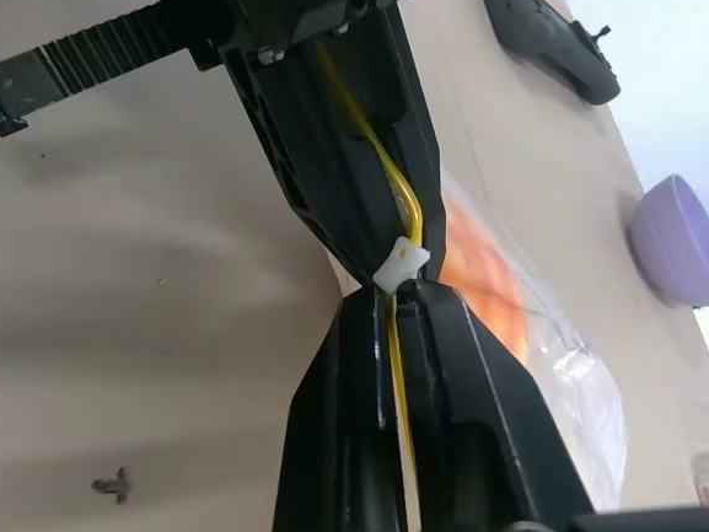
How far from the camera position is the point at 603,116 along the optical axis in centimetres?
52.0

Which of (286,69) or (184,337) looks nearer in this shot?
(286,69)

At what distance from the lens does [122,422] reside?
100 mm

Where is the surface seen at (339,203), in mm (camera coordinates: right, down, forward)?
(-3, -13, 103)

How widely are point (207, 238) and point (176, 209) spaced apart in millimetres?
11

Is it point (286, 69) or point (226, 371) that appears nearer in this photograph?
point (286, 69)

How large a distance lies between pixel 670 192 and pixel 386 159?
393 mm

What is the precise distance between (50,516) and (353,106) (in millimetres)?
95

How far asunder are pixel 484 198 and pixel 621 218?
9.37 inches

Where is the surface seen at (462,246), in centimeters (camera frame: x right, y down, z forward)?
(3.5, -0.6, 15.9)

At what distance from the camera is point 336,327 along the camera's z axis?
0.084 m

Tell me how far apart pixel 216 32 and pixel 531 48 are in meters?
0.350

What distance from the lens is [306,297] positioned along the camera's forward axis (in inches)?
5.54

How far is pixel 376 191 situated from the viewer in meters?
0.103

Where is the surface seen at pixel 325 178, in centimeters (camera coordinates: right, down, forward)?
(-0.6, -1.8, 10.0)

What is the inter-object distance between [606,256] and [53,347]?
0.358 metres

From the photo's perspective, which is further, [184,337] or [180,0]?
[184,337]

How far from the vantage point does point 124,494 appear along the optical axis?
96 mm

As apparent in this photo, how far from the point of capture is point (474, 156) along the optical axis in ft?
0.852

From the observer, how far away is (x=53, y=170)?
107 mm

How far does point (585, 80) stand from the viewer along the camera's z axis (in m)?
0.436
